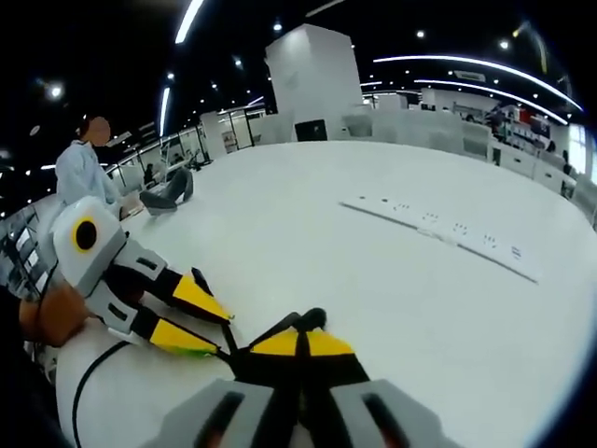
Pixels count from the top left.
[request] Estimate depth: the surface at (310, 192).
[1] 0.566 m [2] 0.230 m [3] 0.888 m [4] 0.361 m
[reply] [4]
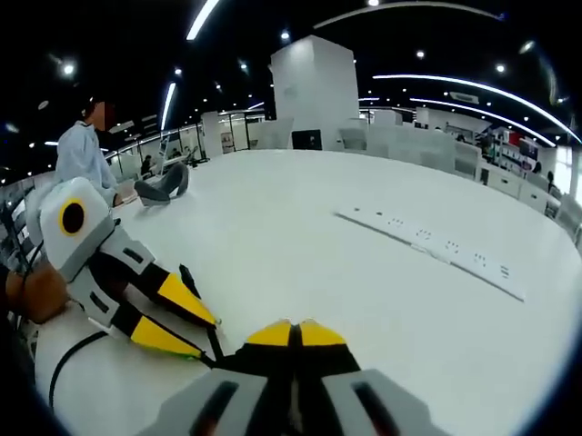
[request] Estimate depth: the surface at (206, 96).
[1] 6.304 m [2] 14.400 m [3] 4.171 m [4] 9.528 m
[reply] [3]
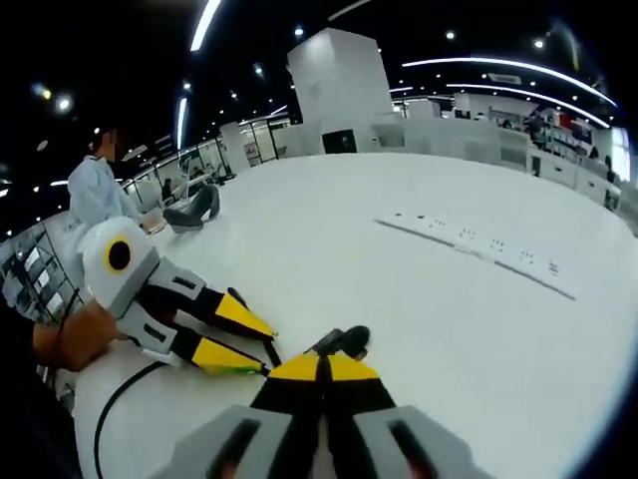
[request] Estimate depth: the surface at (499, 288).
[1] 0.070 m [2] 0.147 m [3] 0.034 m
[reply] [2]
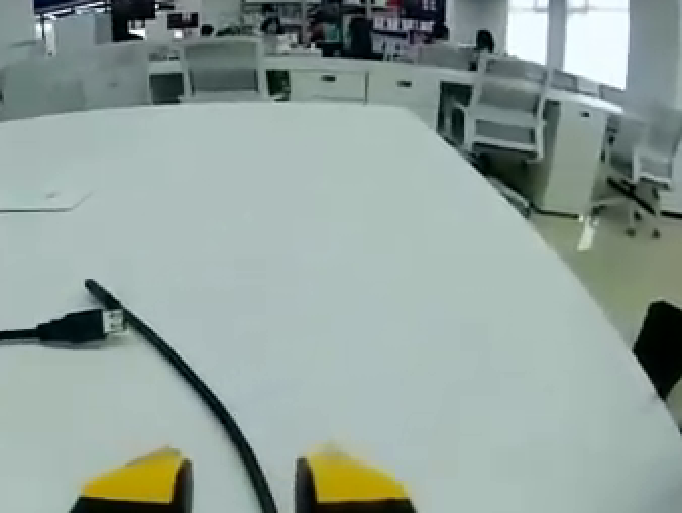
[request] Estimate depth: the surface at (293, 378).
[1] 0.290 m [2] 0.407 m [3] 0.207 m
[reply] [3]
